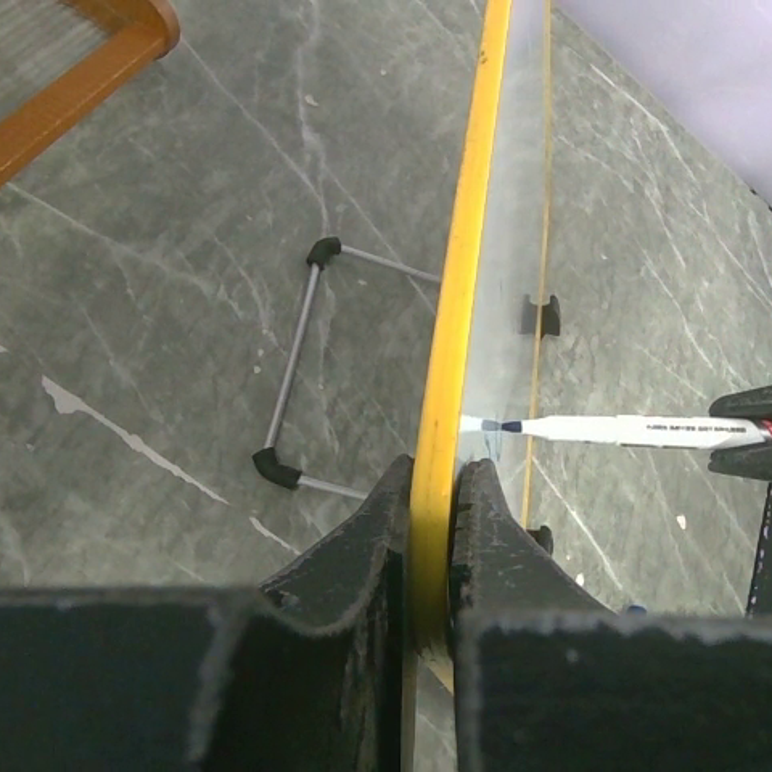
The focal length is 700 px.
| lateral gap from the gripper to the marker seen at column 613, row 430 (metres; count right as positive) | 0.049 |
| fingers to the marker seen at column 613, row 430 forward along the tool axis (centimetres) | 4.5 |
